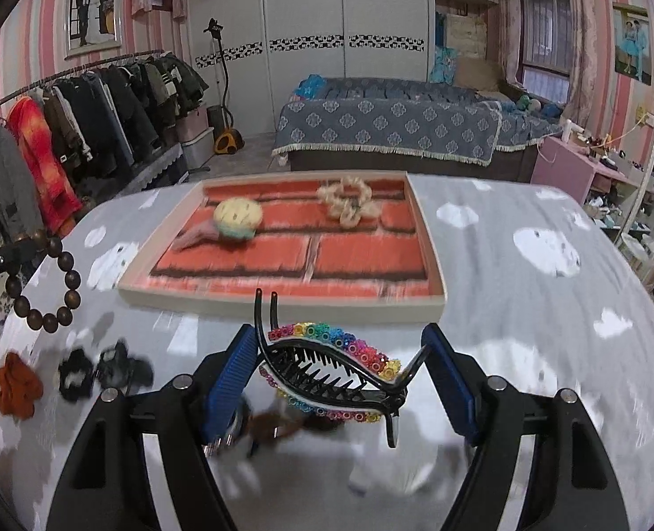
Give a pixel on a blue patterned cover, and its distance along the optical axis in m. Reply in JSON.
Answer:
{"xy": [390, 123], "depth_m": 1.340}

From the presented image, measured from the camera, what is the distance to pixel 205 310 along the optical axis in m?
0.239

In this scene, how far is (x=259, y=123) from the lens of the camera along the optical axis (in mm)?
3169

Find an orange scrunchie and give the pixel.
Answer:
(17, 389)

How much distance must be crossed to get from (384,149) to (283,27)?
2.485 m

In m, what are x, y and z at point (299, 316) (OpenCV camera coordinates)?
(-0.023, 0.043, 0.227)

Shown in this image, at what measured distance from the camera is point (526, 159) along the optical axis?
4.556 ft

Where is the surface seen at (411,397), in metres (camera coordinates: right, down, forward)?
(0.062, 0.098, 0.179)

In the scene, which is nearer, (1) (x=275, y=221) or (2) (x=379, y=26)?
(1) (x=275, y=221)

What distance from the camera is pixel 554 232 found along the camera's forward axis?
29.7cm

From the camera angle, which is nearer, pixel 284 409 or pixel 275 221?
pixel 284 409

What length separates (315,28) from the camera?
2327 millimetres

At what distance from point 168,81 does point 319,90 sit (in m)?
1.435

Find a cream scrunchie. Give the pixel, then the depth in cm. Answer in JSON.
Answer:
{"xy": [346, 198], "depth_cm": 34.3}

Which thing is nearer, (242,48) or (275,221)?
(275,221)

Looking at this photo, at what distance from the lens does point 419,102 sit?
1267 mm

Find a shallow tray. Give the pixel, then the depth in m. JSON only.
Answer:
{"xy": [426, 242], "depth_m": 0.275}

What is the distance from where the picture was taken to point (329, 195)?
33.7 cm

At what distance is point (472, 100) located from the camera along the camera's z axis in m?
2.358

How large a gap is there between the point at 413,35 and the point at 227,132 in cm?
256.1

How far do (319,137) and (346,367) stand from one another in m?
1.499
